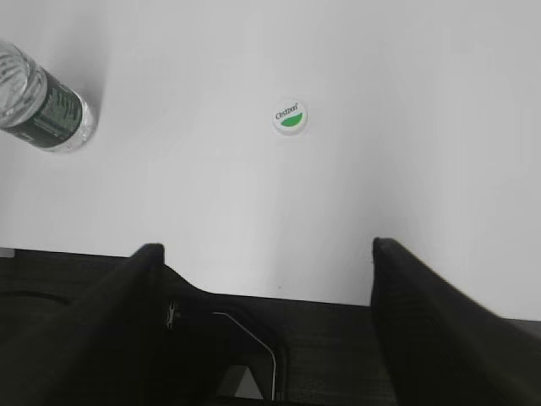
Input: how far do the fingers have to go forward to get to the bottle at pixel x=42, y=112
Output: 212 mm
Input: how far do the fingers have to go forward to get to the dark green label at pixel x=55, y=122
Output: 225 mm
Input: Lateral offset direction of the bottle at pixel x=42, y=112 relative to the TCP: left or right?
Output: Left
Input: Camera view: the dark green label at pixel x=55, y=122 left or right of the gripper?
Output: Left
